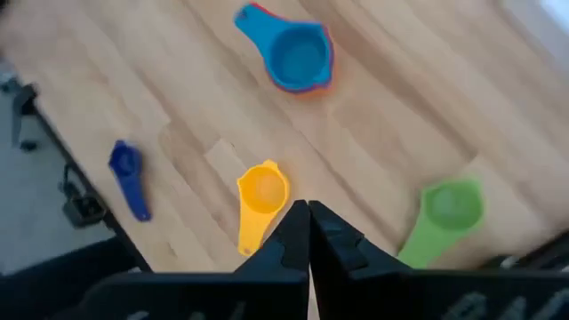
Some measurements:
If the arm slides the green cup near [451, 214] to the left in the image, does that move it toward or away from the dark blue top cup near [293, 44]? Return JSON.
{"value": "toward"}

Would the yellow cup near [263, 182] have to shift right in the image to move horizontally toward the green cup near [451, 214]? Return JSON.
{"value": "yes"}

